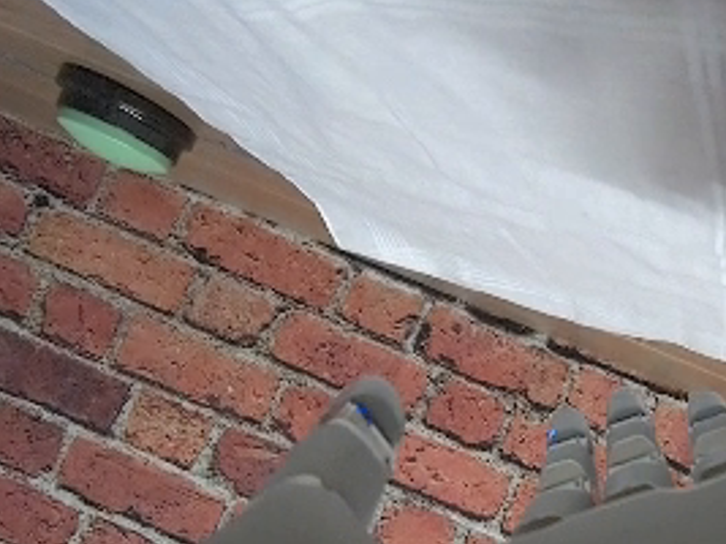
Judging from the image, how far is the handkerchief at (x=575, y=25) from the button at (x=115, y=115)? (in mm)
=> 378 mm
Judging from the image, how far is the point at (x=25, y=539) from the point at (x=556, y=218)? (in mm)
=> 716 mm
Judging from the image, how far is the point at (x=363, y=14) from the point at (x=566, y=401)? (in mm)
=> 548 mm
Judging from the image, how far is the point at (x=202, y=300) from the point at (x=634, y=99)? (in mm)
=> 656 mm
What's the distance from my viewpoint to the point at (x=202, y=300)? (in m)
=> 0.773 m
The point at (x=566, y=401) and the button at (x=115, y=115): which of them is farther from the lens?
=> The point at (x=566, y=401)
